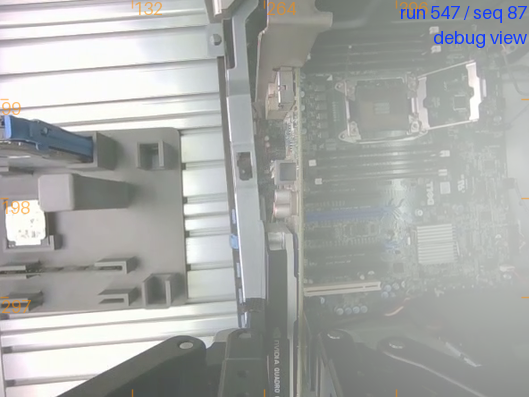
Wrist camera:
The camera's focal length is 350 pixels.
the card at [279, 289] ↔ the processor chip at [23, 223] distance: 370 mm
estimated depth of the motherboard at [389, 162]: 399 mm
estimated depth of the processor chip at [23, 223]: 389 mm
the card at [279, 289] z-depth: 143 mm
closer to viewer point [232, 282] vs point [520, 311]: Point [520, 311]
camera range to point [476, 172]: 404 mm
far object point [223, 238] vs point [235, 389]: Point [223, 238]
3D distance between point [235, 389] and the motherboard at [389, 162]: 364 mm
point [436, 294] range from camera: 398 mm
